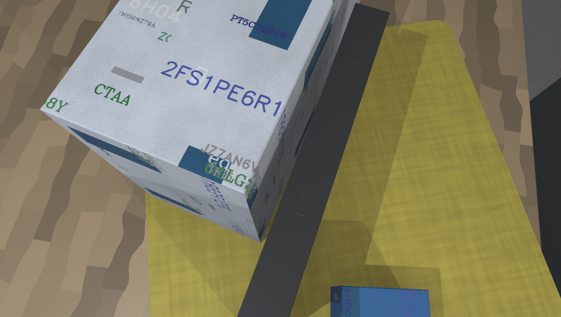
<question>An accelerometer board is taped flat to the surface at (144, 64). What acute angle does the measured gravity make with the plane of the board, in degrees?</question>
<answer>90 deg</answer>
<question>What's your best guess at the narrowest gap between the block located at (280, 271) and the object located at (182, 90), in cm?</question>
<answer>0.8 cm</answer>
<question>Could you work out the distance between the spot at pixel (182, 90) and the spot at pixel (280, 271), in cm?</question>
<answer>9.6 cm</answer>
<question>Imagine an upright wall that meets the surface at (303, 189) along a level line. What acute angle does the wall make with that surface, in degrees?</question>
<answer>90 deg</answer>
